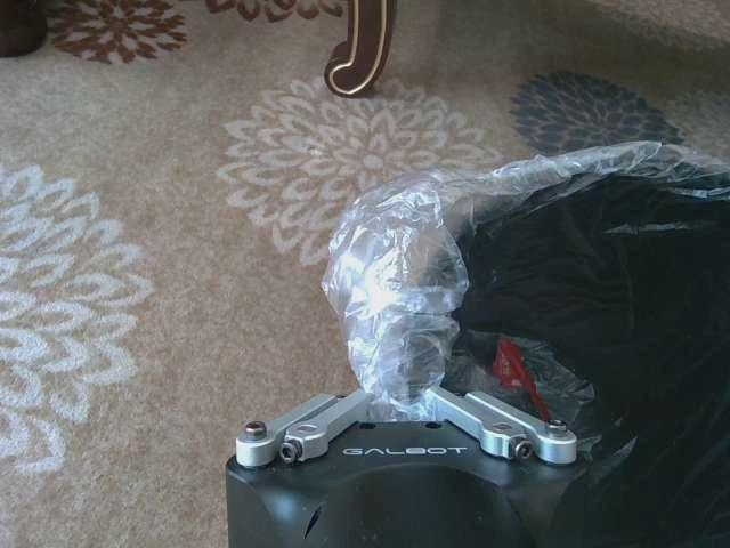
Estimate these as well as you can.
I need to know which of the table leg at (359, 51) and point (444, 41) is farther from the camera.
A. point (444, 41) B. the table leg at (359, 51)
A
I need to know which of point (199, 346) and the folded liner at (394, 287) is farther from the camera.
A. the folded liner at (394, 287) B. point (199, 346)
B
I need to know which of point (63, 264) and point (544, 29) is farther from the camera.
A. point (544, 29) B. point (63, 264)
A
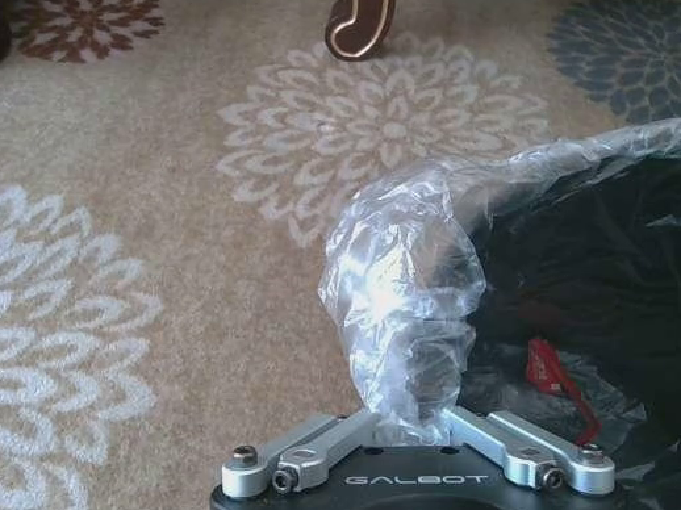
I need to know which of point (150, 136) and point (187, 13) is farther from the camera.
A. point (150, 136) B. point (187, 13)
B
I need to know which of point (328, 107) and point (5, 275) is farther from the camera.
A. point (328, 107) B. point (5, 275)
A
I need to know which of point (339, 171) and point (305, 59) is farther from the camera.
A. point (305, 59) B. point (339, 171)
A
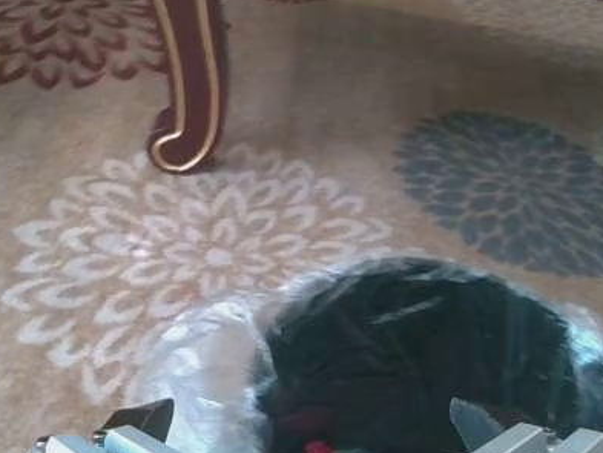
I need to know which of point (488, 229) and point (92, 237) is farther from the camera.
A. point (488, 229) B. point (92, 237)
A
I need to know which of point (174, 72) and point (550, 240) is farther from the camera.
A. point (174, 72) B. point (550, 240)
B
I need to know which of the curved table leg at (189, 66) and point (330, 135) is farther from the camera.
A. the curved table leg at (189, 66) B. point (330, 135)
B
